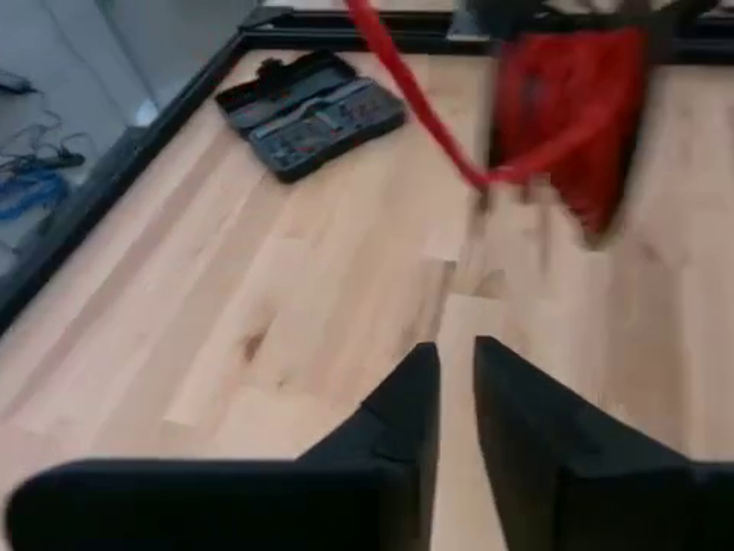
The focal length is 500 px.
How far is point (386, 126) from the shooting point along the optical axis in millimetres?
538

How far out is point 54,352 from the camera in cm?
43.5

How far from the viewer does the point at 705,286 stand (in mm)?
360

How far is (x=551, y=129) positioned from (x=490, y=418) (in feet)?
0.229

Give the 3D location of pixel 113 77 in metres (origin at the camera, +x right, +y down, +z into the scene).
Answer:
(-1.196, -0.941, 2.453)

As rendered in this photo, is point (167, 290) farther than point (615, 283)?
Yes

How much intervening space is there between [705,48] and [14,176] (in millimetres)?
2322

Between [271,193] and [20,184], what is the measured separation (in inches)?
76.76

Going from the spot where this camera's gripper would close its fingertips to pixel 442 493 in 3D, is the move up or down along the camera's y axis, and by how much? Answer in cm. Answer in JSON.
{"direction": "down", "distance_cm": 11.7}

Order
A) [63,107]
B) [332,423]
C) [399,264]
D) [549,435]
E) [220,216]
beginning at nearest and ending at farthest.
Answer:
[549,435]
[332,423]
[399,264]
[220,216]
[63,107]

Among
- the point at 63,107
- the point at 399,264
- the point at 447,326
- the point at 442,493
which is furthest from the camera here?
the point at 63,107

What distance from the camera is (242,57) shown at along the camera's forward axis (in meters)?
0.700

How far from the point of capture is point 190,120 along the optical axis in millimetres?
630

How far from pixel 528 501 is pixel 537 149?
0.080 metres

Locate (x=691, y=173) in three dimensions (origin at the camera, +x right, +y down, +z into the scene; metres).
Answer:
(0.301, -0.094, 0.433)

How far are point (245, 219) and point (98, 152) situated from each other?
188.1cm

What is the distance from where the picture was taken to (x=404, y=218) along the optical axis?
1.512 ft

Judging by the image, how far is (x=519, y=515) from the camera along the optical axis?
0.075m

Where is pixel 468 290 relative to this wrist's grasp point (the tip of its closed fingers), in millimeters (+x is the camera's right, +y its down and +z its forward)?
(64, -8, 291)

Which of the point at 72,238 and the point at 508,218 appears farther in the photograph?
the point at 72,238

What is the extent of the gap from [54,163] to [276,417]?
213.5 cm

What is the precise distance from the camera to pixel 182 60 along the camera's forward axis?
2.432 meters

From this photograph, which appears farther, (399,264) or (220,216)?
(220,216)

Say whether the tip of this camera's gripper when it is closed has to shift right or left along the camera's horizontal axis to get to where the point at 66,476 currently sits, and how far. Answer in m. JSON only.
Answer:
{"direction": "left", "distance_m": 0.040}

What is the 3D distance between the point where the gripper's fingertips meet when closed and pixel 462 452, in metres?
0.238

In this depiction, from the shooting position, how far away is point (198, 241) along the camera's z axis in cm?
49.1

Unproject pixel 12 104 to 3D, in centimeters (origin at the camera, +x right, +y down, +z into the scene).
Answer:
(-162.9, -78.8, 242.1)
